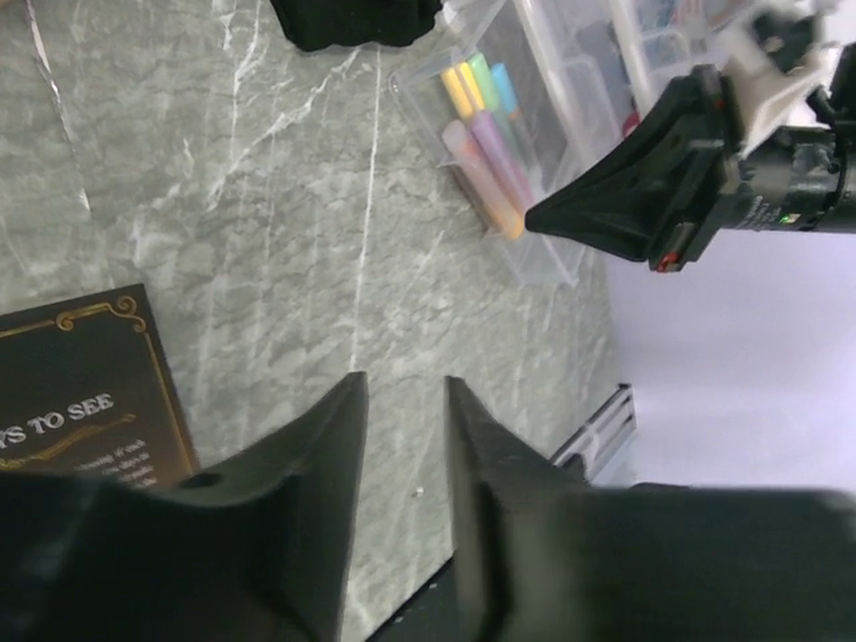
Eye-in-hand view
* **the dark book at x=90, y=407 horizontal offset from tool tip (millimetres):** left by 140
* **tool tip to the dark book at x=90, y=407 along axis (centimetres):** 3.2
